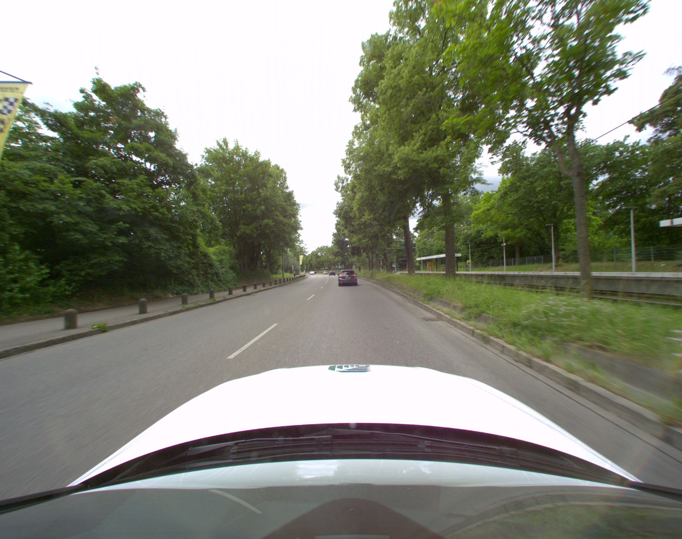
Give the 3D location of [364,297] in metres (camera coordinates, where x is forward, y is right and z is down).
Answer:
(14.06, 1.05, 1.58)

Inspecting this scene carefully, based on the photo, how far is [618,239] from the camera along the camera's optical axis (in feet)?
83.5

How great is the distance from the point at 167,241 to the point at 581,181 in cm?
1669

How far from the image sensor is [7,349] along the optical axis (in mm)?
5422

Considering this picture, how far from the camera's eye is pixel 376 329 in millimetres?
6582

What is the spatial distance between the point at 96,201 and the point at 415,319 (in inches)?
592

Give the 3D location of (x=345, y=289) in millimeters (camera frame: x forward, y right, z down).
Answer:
(19664, -7, 1647)

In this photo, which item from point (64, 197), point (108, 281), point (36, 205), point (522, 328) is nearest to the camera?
point (522, 328)

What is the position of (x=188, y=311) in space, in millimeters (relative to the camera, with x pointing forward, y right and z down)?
(11207, -6903, 1897)

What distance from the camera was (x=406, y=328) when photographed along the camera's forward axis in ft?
21.8

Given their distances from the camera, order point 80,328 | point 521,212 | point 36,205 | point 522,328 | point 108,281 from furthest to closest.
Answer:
point 521,212, point 108,281, point 36,205, point 80,328, point 522,328

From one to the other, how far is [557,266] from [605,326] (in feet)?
92.2

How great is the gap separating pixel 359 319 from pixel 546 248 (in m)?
42.4

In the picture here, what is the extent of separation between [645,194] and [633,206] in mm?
2768

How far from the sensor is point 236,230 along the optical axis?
29640 mm

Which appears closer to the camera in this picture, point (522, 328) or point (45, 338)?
point (522, 328)

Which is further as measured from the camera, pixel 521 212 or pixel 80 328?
pixel 521 212

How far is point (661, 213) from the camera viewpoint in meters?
20.9

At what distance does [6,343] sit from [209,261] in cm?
1485

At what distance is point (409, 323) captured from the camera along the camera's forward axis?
23.4 ft

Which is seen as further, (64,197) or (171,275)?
(171,275)

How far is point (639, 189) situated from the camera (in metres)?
20.1

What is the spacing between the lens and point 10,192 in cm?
910
